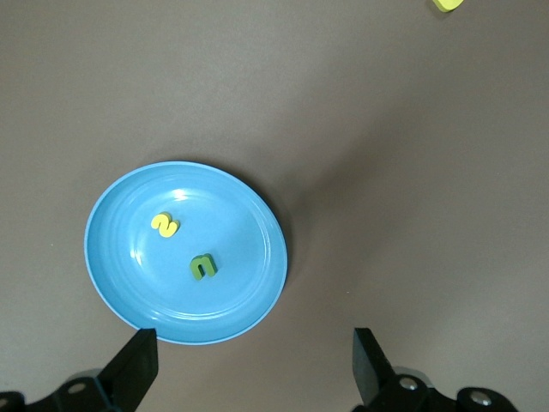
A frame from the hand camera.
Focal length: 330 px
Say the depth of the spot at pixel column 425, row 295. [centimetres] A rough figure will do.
About 37 cm.

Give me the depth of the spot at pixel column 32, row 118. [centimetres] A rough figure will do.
About 31 cm.

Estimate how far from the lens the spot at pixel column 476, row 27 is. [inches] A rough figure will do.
About 11 in.

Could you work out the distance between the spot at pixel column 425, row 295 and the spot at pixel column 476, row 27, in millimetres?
About 267 mm.

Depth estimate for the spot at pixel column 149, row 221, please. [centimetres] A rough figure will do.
About 33 cm.

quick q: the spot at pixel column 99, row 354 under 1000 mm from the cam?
Yes.

